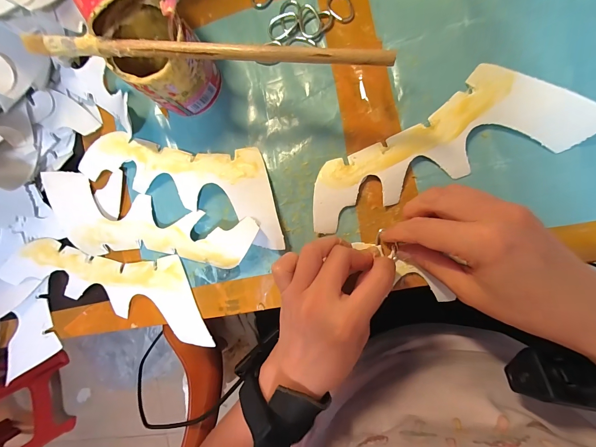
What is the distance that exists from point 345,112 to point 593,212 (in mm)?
211

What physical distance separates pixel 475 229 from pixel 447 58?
0.510 feet

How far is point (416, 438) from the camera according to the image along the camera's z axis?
0.20m

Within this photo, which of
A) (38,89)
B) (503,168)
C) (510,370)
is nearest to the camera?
(510,370)

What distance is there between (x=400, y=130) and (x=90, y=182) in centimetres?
30.3

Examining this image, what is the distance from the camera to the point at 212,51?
18.6cm

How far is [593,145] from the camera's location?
0.735ft

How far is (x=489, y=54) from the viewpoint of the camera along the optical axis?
0.23 meters

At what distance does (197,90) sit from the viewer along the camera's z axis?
239 mm

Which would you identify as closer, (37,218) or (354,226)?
(354,226)

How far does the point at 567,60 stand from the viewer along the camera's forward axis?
0.23 meters

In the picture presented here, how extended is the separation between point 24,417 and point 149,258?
5.233 feet

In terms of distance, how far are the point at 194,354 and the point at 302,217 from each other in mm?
251

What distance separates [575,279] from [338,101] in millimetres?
205

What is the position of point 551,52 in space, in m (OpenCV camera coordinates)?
(0.199, -0.134, 0.227)

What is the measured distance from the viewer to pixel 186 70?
21.3 cm

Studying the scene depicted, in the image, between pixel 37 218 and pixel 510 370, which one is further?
pixel 37 218

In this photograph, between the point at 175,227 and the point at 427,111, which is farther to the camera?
the point at 175,227

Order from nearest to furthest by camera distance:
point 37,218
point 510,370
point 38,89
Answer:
point 510,370 < point 38,89 < point 37,218

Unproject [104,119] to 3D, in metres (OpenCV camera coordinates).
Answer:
(-0.194, -0.104, 0.285)

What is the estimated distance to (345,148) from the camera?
0.25m

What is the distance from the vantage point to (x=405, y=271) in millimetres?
244

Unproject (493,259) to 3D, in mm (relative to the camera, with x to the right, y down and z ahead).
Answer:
(111, 20, 163)
